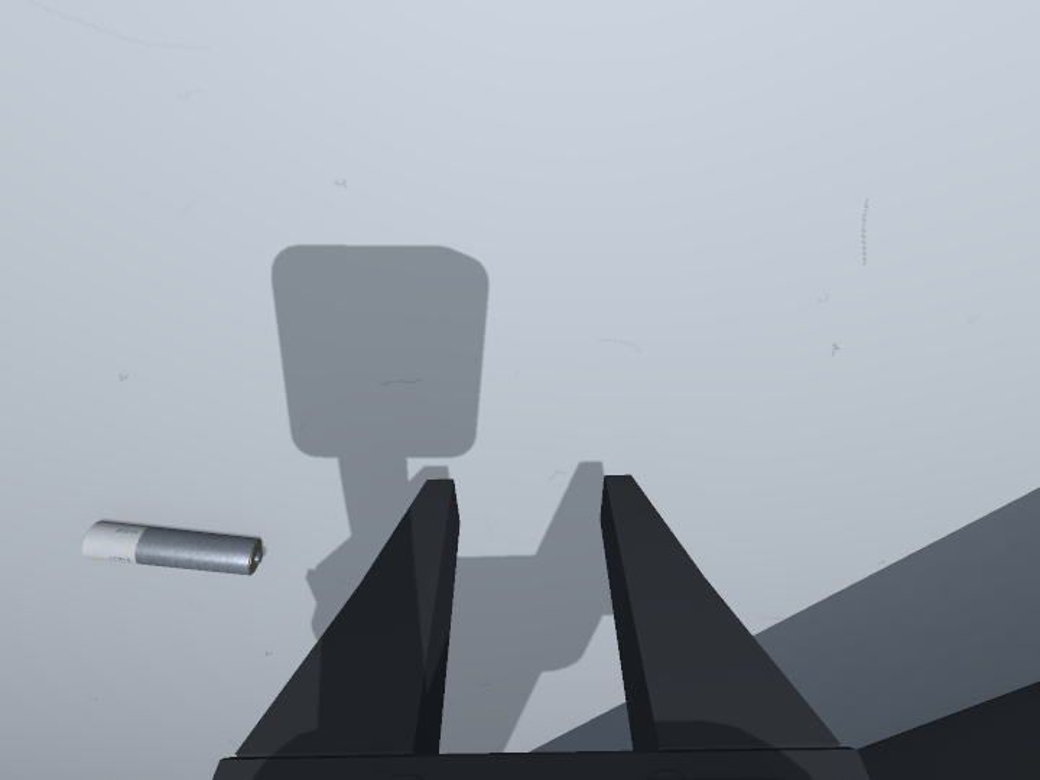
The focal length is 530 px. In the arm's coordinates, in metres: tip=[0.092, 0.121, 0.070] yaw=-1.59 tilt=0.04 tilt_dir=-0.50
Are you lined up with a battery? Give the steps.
Battery: pixel (172, 548)
Going straight down, the gripper lands at: (527, 452)
Offset right in the picture ~ -0.100 m
Offset up in the picture ~ -0.024 m
Picture right, in the arm's axes = (cos(yaw), sin(yaw)) = (cos(-1.59), sin(-1.59)) = (-0.019, -1.000)
Picture up, in the arm's axes = (-sin(yaw), cos(yaw)) = (1.000, -0.019)
Move = offset right * picture right + offset up * picture up = -0.100 * (-0.019, -1.000) + (-0.024) * (1.000, -0.019) = (-0.022, 0.100) m
New position = tip + move = (0.092, 0.121) + (-0.022, 0.100) = (0.070, 0.221) m
Length of the move = sqrt((-0.022)**2 + 0.100**2) = 0.102 m
Lined up (within 0.02 m)? 0.102 >= 0.02, so no
